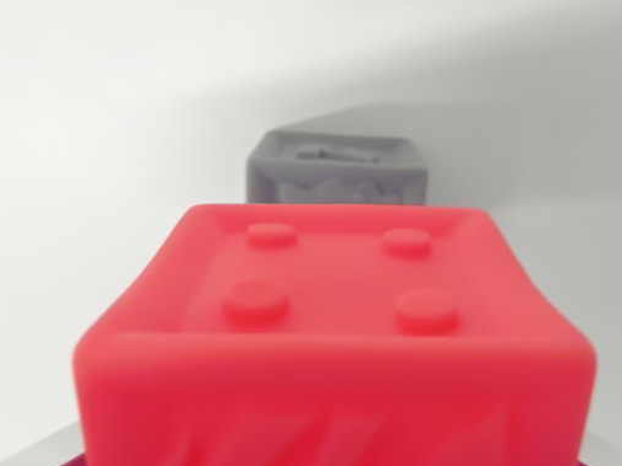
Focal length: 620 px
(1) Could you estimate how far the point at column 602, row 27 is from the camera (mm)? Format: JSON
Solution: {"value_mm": 217}
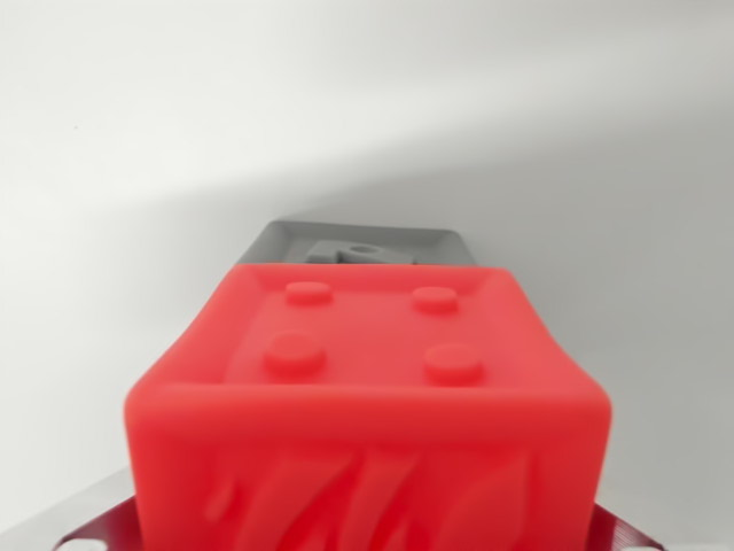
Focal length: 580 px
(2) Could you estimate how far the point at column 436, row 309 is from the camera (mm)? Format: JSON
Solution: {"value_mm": 90}
